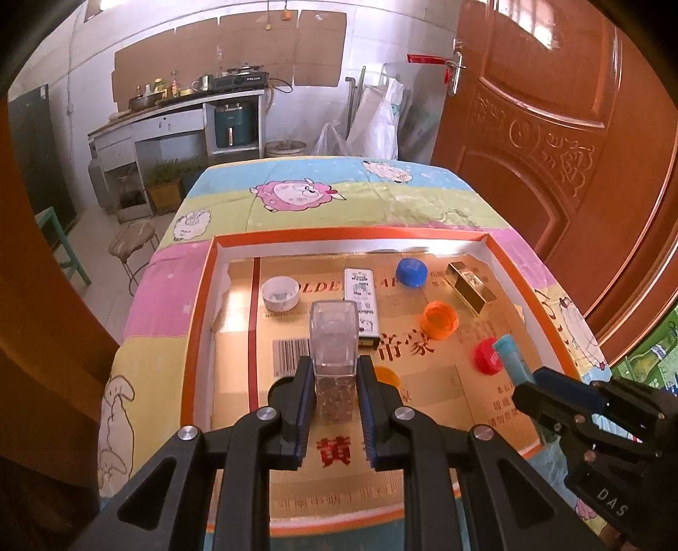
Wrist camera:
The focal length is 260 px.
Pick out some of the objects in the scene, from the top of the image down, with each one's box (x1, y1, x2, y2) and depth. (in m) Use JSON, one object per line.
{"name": "white plastic bag", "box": [346, 78, 404, 159], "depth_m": 1.142}
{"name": "white plastic bag", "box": [310, 121, 353, 156], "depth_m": 1.072}
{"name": "brown stool", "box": [109, 219, 159, 296], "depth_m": 0.840}
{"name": "blue bottle cap", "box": [396, 258, 428, 287], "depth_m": 0.230}
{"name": "small gold box", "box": [445, 262, 496, 315], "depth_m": 0.210}
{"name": "small white box", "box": [344, 268, 381, 349], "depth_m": 0.208}
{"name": "white bottle cap", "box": [261, 276, 300, 312], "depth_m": 0.201}
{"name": "orange bottle cap", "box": [420, 301, 459, 340], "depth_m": 0.198}
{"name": "red bottle cap", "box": [474, 337, 503, 375], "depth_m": 0.171}

